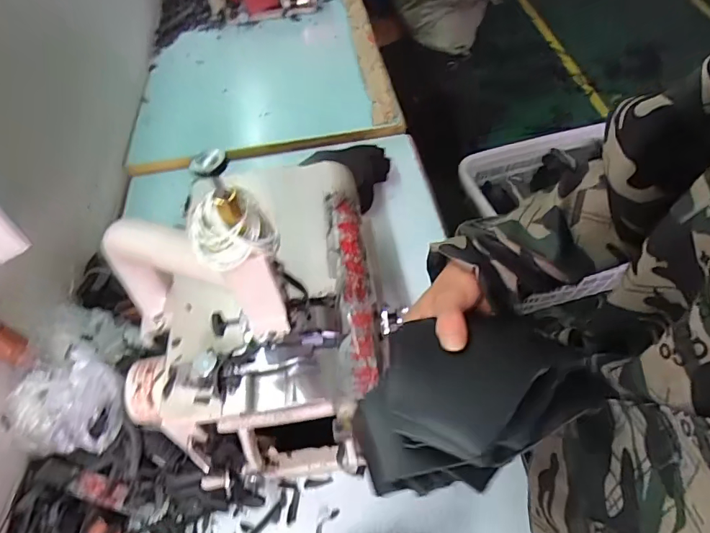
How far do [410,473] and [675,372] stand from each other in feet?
0.544

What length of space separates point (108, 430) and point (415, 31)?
2698 millimetres

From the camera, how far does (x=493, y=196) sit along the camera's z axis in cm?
137.4

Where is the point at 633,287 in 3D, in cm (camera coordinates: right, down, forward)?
(19.2, 1.5, 31.7)

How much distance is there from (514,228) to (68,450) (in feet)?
1.711

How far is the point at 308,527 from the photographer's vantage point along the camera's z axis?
487mm

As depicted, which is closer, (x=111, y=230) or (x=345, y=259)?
(x=111, y=230)

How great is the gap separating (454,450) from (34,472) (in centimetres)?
48.9

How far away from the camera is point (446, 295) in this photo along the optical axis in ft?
1.224

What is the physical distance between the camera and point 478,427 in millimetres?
293

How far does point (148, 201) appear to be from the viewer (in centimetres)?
88.2

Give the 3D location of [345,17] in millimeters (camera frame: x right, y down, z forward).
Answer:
(-24, -603, 1114)

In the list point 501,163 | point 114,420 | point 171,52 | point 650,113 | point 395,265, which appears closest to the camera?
point 650,113

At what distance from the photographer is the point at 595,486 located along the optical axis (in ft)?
1.083

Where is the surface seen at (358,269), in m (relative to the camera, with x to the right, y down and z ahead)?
(0.004, 0.004, 0.522)

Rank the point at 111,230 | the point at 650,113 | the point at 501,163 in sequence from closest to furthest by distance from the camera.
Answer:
the point at 650,113, the point at 111,230, the point at 501,163

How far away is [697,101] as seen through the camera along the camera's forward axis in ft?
0.891

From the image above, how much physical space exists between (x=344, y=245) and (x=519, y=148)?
1.167 meters

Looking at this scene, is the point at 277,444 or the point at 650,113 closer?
the point at 650,113

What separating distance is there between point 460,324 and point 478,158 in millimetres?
1239

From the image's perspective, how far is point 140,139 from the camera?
116.8cm

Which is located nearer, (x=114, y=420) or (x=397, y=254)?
(x=114, y=420)

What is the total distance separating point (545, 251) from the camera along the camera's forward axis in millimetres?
388
